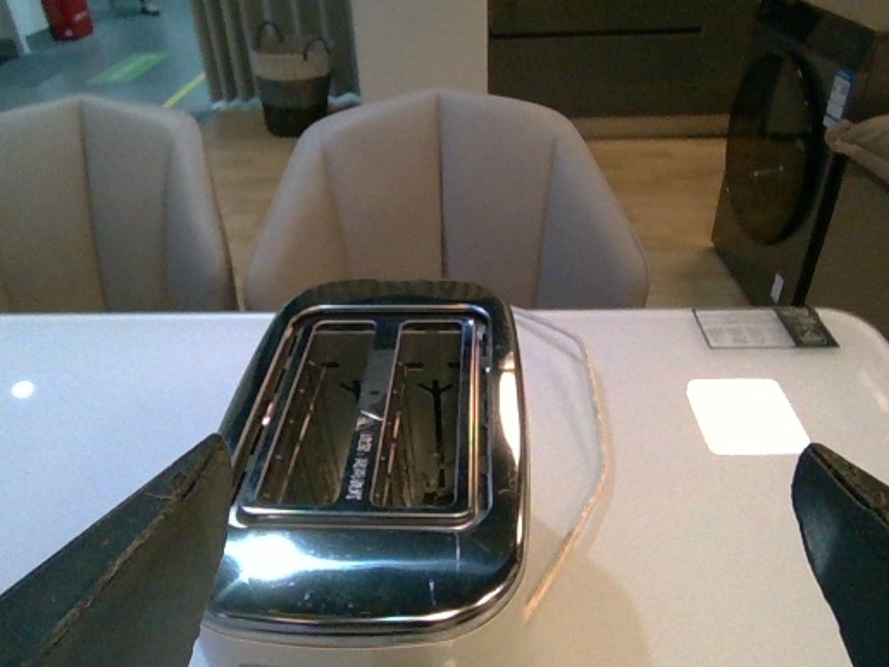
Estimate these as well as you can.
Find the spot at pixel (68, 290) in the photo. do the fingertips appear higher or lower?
lower
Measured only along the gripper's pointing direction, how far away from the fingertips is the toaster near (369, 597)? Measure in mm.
about 99 mm
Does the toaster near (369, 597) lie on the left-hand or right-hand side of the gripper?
left
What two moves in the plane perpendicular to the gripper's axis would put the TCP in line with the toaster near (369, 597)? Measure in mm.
left by 42 mm; down by 160 mm
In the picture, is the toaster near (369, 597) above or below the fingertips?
below
